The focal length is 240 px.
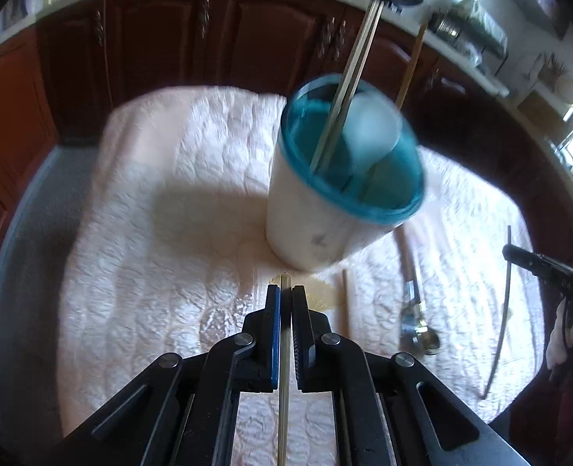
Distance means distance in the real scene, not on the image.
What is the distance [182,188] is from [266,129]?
0.381 feet

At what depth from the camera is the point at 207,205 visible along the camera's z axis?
21.6 cm

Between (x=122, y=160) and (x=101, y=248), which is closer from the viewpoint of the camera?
(x=101, y=248)

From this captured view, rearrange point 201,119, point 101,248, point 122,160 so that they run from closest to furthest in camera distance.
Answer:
point 101,248, point 122,160, point 201,119

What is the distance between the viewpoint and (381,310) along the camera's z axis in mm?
219

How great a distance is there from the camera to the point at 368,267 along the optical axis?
242 mm

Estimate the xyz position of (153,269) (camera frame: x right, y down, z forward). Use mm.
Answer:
(-112, 30, 178)

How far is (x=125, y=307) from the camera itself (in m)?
0.155

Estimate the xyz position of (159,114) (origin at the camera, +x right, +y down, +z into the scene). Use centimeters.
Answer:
(-14.4, -13.6, 22.2)

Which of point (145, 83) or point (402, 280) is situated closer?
point (402, 280)

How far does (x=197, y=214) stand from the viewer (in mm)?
210

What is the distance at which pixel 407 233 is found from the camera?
28.3cm

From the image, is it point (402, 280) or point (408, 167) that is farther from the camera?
point (402, 280)

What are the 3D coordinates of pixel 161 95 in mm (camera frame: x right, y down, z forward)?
(-157, -175, 236)

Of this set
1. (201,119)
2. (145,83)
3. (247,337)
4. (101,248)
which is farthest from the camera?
(145,83)

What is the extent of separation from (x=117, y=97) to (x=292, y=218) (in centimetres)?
96.5

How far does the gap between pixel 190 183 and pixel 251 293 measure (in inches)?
4.73

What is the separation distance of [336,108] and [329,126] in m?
0.016

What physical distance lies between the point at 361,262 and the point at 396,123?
0.472 feet

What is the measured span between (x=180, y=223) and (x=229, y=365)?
16.5 cm

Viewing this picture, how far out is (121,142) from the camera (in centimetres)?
20.5

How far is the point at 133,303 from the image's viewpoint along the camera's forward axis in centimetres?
15.9

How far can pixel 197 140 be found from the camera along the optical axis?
0.749 feet
